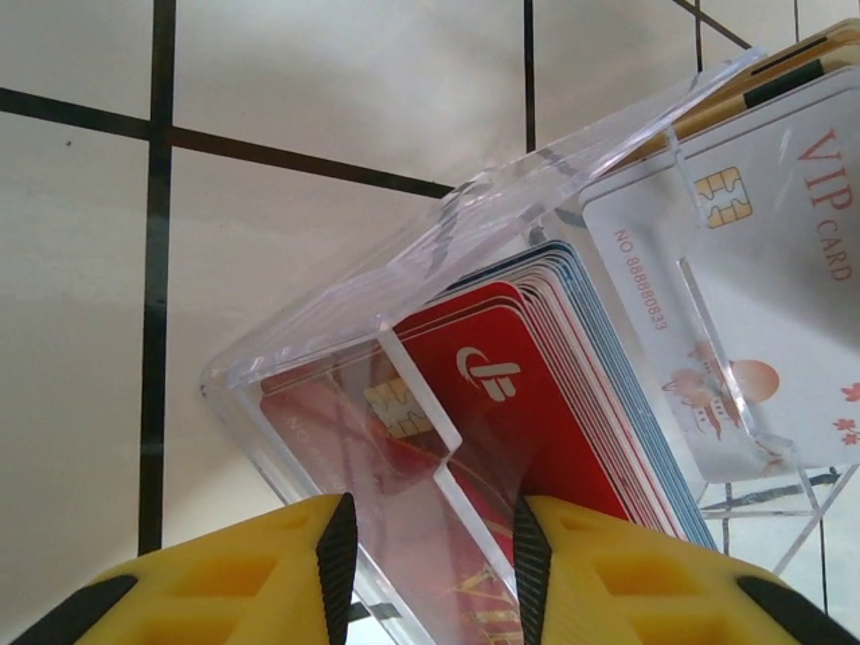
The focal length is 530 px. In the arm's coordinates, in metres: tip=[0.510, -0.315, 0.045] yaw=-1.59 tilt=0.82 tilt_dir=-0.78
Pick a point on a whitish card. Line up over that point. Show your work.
Whitish card: at (794, 255)
Going straight down, the gripper lands at: (349, 489)
Offset right in the image ~ 0.065 m
Offset up in the image ~ 0.049 m
Image right, in the arm's axes = (cos(yaw), sin(yaw)) = (cos(-1.59), sin(-1.59)) = (-0.019, -1.000)
Image up, in the arm's axes = (-sin(yaw), cos(yaw)) = (1.000, -0.019)
Move = offset right * image right + offset up * image up = 0.065 * (-0.019, -1.000) + 0.049 * (1.000, -0.019) = (0.048, -0.066) m
New position = tip + move = (0.510, -0.315) + (0.048, -0.066) = (0.558, -0.381) m
Length of the move = sqrt(0.048**2 + (-0.066)**2) = 0.082 m
Lined up to begin with (within 0.02 m)? 0.082 >= 0.02, so no
